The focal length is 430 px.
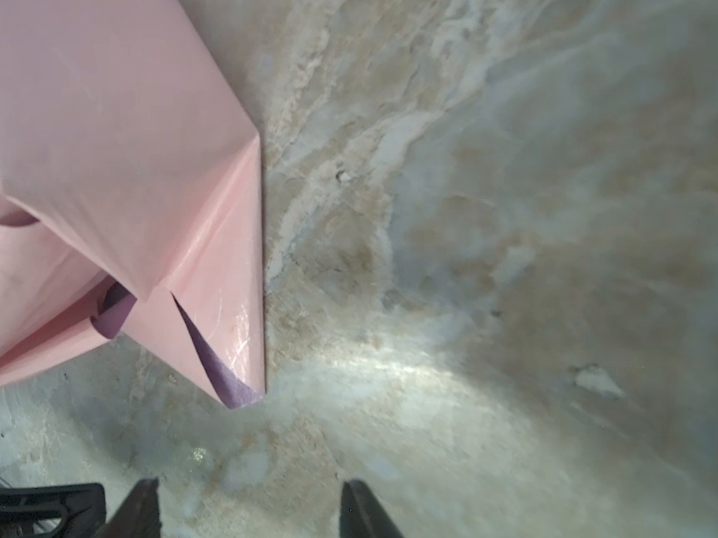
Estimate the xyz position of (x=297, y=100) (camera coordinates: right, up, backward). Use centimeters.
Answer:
(-1.9, 4.7, -12.4)

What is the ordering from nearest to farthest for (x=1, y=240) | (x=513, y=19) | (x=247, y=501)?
(x=1, y=240) < (x=513, y=19) < (x=247, y=501)

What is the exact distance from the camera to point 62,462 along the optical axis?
0.26 metres

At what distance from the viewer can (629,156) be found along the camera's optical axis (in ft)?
0.33

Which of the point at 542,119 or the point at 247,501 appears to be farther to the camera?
the point at 247,501

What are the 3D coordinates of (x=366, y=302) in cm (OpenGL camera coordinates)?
(0.1, -0.9, -13.2)

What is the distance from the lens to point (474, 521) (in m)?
0.14

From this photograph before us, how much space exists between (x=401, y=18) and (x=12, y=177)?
0.09 metres

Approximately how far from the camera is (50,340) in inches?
5.17

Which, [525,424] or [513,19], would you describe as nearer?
[513,19]

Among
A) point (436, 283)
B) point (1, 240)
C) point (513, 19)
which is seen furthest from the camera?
point (436, 283)

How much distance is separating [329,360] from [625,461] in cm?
7.5

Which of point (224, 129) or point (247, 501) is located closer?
point (224, 129)

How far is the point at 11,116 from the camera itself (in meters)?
0.07

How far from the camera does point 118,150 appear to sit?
8.4cm

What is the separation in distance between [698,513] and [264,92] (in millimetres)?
141

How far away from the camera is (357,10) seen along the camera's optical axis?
0.11 m

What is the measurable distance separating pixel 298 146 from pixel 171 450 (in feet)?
0.51

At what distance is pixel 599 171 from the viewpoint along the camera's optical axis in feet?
0.34

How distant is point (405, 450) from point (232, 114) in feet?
0.36

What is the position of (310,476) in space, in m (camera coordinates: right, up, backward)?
(-0.019, -0.072, -0.158)

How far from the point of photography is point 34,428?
27.0cm

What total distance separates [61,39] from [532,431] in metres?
0.14
